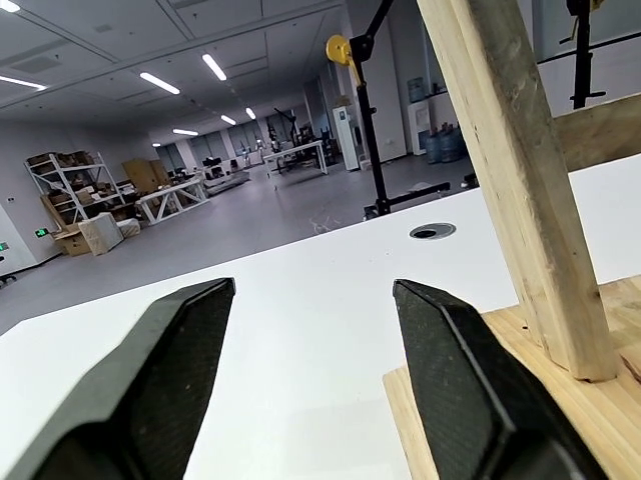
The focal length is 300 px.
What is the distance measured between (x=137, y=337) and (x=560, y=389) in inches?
7.00

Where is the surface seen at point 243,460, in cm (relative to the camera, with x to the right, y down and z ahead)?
(-4.6, 12.0, 18.4)

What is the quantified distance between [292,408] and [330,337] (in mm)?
72

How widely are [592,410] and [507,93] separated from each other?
0.453ft

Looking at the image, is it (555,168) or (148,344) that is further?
(555,168)

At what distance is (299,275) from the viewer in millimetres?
400

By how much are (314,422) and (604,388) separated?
0.151m

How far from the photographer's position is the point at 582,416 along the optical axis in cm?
13.2

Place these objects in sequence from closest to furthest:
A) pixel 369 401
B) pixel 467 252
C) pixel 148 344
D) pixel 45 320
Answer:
1. pixel 148 344
2. pixel 369 401
3. pixel 467 252
4. pixel 45 320

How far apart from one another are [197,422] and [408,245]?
356 millimetres

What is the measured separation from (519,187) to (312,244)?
38.2cm

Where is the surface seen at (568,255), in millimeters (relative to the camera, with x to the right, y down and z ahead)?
(102, -3, 125)

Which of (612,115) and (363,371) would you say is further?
(363,371)

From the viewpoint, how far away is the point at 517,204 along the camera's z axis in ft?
0.417

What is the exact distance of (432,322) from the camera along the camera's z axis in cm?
7.4

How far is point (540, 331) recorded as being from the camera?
0.155 m

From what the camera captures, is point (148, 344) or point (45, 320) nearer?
point (148, 344)

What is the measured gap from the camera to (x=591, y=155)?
126mm

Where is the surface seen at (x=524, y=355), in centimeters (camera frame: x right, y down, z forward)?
(11.0, 5.1, 16.5)

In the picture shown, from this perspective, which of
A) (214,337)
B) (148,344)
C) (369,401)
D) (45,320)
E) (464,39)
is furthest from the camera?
(45,320)

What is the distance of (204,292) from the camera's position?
8.2 centimetres

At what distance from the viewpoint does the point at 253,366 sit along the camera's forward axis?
0.259 metres

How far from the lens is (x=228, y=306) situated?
9.6cm
